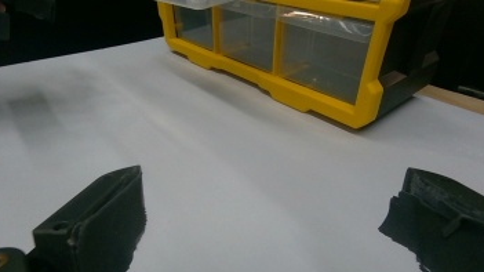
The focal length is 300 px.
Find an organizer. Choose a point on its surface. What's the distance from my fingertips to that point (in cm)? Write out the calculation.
Where the fingertips would meet: pixel (263, 182), depth ≈ 11.2 cm
Organizer: pixel (339, 58), depth ≈ 29.9 cm
Forward = object depth - fingertip depth = 29.9 - 11.2 = 18.7 cm
Right of the fingertips ≈ 9.2 cm
Down from the fingertips ≈ -11.3 cm
Distance = √(forward² + right² + down²) = √(18.7² + 9.2² + (-11.3)²) = 23.7 cm
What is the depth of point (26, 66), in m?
0.497
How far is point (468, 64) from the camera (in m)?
1.446
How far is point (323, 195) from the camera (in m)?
0.242
